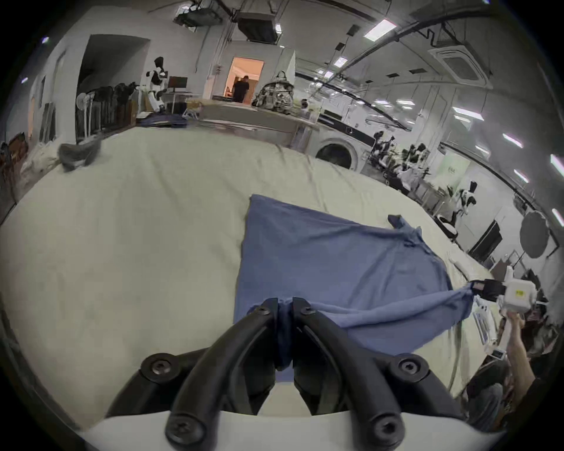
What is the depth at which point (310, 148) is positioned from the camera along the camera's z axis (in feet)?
4.425

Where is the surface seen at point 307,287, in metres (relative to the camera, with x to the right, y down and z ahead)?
(0.039, 0.095, 0.246)

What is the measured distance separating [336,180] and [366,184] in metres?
0.270

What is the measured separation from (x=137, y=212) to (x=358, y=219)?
0.543 meters

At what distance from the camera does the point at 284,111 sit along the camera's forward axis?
3.404ft

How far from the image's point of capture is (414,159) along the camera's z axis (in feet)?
9.721

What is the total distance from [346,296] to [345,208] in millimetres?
311

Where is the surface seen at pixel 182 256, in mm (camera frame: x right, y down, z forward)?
(-148, 44, 219)

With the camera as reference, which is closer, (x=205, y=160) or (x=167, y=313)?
(x=167, y=313)

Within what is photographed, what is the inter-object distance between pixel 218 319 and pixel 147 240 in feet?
0.556

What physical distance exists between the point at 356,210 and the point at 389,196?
49.2 cm

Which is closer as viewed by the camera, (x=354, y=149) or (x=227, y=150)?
(x=227, y=150)

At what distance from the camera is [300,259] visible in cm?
28.5

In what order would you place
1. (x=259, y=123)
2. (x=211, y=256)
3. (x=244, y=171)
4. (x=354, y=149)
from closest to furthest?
(x=211, y=256), (x=244, y=171), (x=259, y=123), (x=354, y=149)

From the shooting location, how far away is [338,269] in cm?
29.3

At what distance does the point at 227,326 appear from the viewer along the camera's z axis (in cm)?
17.5

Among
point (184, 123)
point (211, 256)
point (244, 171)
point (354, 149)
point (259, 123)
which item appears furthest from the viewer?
point (354, 149)

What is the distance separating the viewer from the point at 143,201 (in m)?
0.257

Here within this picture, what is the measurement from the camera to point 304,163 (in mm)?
712

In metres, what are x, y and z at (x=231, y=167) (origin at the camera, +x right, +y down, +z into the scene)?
(-0.149, -0.171, 0.452)

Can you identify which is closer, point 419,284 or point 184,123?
point 419,284

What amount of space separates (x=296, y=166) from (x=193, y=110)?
0.666 meters

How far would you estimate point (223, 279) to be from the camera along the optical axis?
21.6 centimetres
